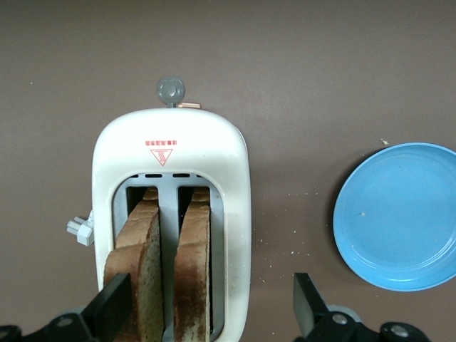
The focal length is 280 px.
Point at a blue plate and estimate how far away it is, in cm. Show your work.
Location: (395, 210)
Opposite edges: (394, 146), (394, 289)
Apparent span = 289 − 146 = 143 px
True span ≈ 19.3 cm
Depth = focal length × true span ÷ apparent span = 280 × 19.3 ÷ 143 = 37.8 cm
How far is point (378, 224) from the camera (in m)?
0.37
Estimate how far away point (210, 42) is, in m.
0.35
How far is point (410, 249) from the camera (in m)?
0.38
